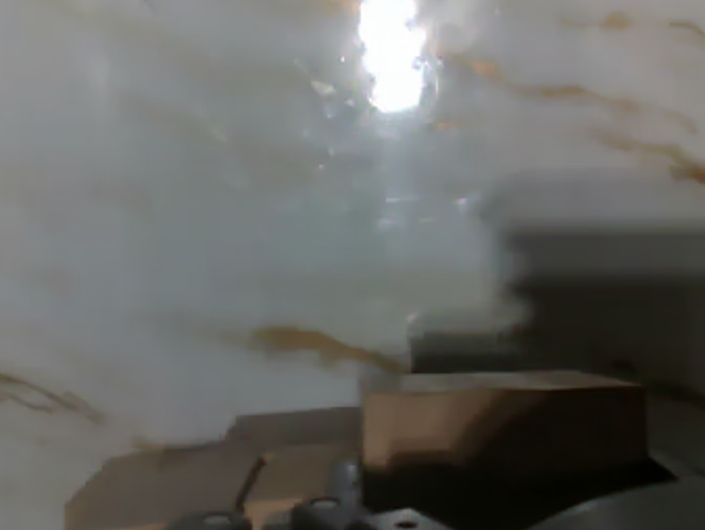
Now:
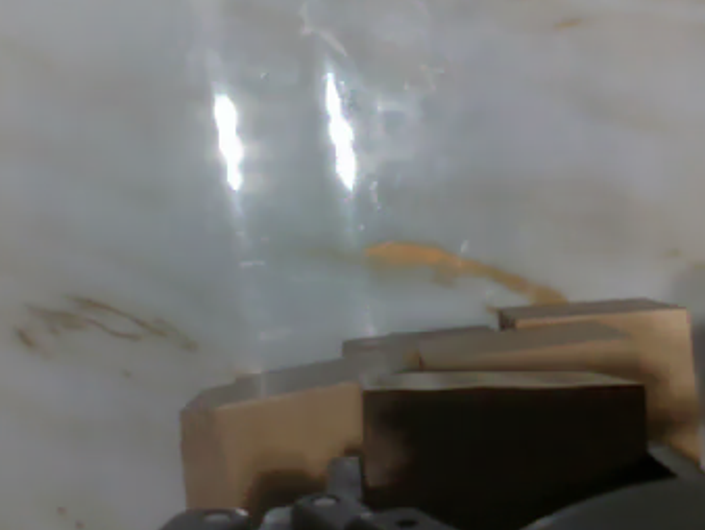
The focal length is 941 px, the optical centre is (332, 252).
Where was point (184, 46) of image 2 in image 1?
[84, 143]
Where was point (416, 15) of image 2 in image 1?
[301, 115]
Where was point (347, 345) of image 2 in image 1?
[239, 419]
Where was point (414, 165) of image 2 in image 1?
[300, 258]
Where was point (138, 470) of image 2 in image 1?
[55, 526]
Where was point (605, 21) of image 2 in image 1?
[484, 123]
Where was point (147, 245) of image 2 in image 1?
[56, 327]
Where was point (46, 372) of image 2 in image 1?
out of view
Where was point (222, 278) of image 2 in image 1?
[124, 359]
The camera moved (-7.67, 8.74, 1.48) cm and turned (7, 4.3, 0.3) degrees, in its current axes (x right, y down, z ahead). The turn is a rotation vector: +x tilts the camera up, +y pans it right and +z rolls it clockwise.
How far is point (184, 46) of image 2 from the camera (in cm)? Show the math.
In image 1: (84, 143)
Lens distortion: small
Without the rotation = (84, 143) rotated by (-7, -4.3, -0.3) degrees = (8, 259)
Parallax in y = 259 − 46 = 213 px
Pixels from centre = 259 − 252 = 7 px
Depth = (focal length × move down − pixels from centre × move ahead) / parallax = (941 × 8.74 − 7 × 1.48) / 213 = (8224.34 − 10.36) / 213 = 8213.98 / 213 = 38.6 cm
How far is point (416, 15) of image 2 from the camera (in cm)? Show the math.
In image 1: (301, 115)
Lens distortion: small
Without the rotation = (301, 115) rotated by (-7, -4.3, -0.3) degrees = (230, 231)
Parallax in y = 231 − 15 = 216 px
Pixels from centre = 231 − 252 = -21 px
Depth = (focal length × move down − pixels from centre × move ahead) / parallax = (941 × 8.74 − (-21) × 1.48) / 216 = (8224.34 − (-31.08)) / 216 = 8255.42 / 216 = 38.2 cm
